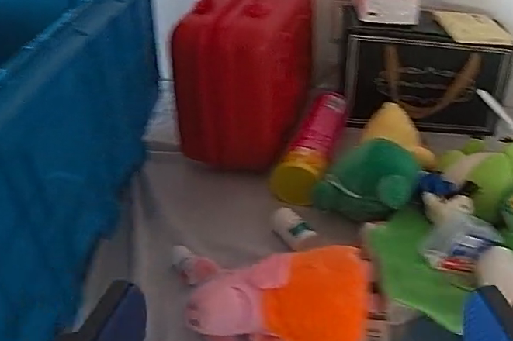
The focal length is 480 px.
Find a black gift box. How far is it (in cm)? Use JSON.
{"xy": [416, 67], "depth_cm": 71.5}
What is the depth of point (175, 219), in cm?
61.0
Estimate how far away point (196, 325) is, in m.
0.413
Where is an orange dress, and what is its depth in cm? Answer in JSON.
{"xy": [317, 312], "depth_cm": 42.5}
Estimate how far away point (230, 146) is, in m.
0.635
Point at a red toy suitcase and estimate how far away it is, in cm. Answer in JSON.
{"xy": [244, 43], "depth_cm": 55.4}
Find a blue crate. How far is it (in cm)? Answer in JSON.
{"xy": [1, 109], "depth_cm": 29.6}
